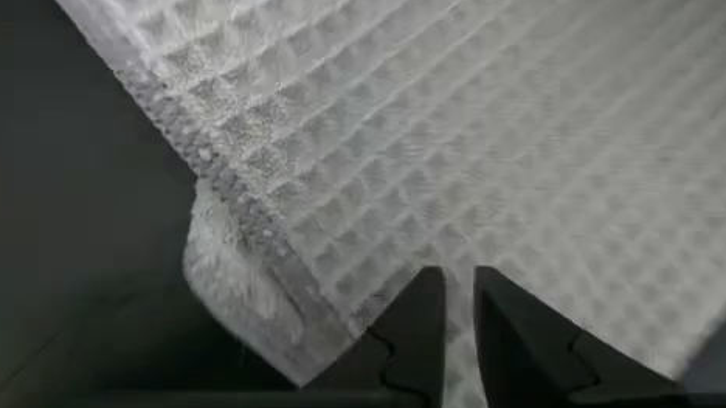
Prompt: Tell me whether the surface at (635,221) is closer to the camera than the surface at (317,293). Return a boolean.
Response: false

Prompt: Depth reading at the waffle-weave cloth located at (537,123), in metres?
Response: 0.122 m

Prompt: What's the distance from my viewpoint to the surface at (419,16), in metres?
Response: 0.117 m

